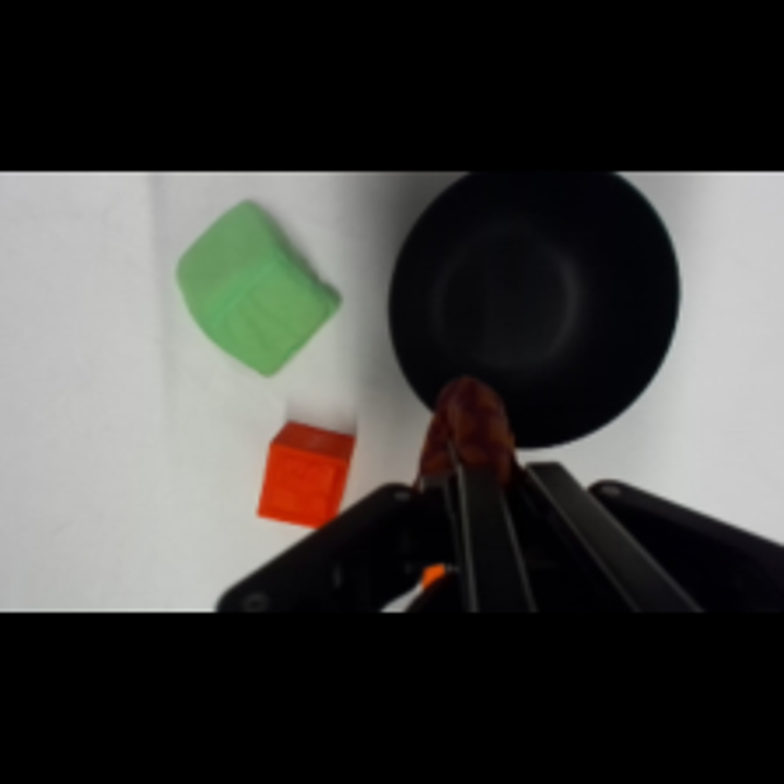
Input: Compared to 0.2 m, is the soft-edged green block wider?
Output: nope
Input: How wide should I open the fingers to get around the small red cube? (Unit: m)
Output: I'd say 0.053 m.
